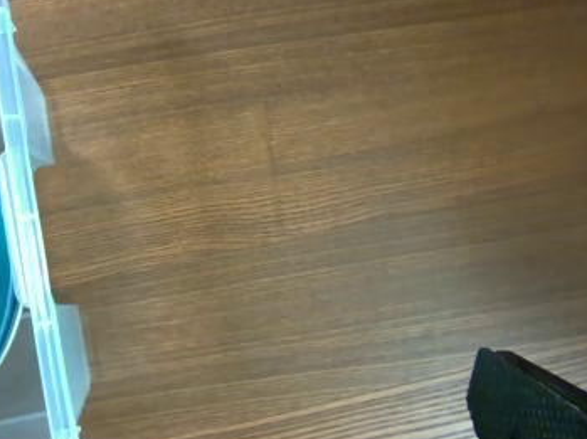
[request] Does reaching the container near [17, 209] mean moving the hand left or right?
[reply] Left, as far as I can tell.
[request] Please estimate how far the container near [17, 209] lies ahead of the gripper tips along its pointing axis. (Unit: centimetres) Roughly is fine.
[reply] 16cm or so.
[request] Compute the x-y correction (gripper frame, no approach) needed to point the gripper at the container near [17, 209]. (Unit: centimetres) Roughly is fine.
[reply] The gripper should go 10cm to the left and 5cm down.
